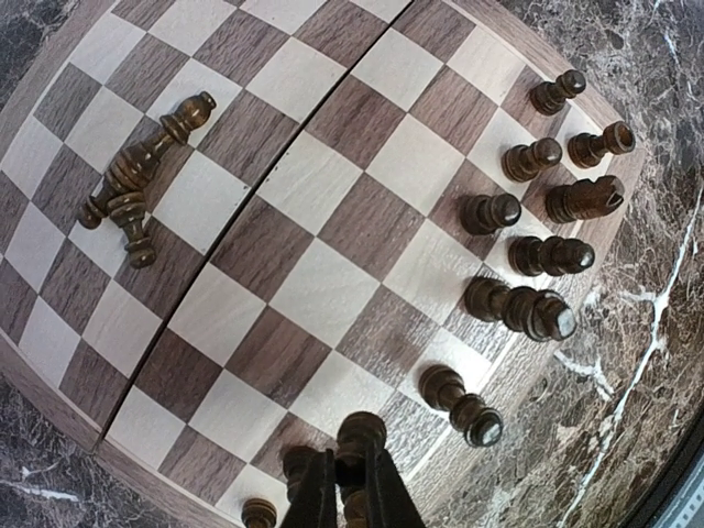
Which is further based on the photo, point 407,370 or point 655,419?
point 655,419

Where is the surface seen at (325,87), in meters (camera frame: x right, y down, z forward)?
(-0.007, -0.070, 0.137)

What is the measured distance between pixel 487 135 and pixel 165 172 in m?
0.131

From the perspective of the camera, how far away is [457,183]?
0.142 meters

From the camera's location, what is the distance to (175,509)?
13.5 cm

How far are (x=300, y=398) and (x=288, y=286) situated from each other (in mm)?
44

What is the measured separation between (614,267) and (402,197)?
0.140 metres

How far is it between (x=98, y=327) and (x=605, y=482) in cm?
30.6

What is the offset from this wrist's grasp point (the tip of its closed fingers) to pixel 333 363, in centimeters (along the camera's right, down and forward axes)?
(-0.6, -1.7, 4.8)

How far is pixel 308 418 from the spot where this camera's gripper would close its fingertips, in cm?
5.0

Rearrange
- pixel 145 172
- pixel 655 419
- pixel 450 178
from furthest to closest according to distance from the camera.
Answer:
pixel 655 419 → pixel 450 178 → pixel 145 172

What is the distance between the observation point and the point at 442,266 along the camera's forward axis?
143 millimetres

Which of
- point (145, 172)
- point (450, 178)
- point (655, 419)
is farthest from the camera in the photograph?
point (655, 419)

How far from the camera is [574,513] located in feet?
0.590

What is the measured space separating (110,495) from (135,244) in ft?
0.498

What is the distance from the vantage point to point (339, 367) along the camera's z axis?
14.0cm

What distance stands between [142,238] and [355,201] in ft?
0.264

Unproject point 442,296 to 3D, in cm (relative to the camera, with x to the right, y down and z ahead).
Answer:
(3.9, 1.2, 14.3)

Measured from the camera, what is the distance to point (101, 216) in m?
0.121

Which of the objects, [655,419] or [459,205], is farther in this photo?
[655,419]

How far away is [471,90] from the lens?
14.2 centimetres

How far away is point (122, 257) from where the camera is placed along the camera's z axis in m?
0.132

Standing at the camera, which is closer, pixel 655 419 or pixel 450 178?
pixel 450 178

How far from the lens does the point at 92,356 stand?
0.432 ft

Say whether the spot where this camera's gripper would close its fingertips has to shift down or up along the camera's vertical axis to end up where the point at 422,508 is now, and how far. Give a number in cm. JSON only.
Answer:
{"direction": "down", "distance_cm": 5.7}

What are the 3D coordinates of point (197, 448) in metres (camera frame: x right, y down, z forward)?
(-0.060, 0.075, 0.136)

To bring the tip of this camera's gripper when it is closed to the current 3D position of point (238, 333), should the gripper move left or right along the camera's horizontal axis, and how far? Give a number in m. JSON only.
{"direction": "left", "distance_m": 0.041}
